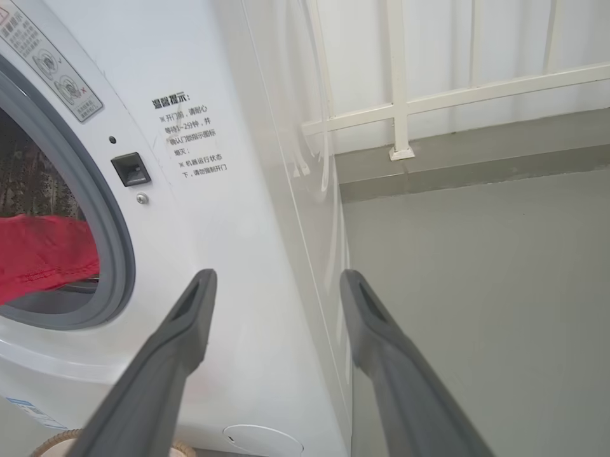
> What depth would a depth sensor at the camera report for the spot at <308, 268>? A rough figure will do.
Approximately 0.25 m
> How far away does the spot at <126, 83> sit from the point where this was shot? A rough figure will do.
Approximately 0.15 m
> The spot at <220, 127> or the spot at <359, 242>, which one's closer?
The spot at <220, 127>
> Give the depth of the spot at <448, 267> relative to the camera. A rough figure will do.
Approximately 0.68 m
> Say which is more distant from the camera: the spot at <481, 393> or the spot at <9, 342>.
The spot at <481, 393>
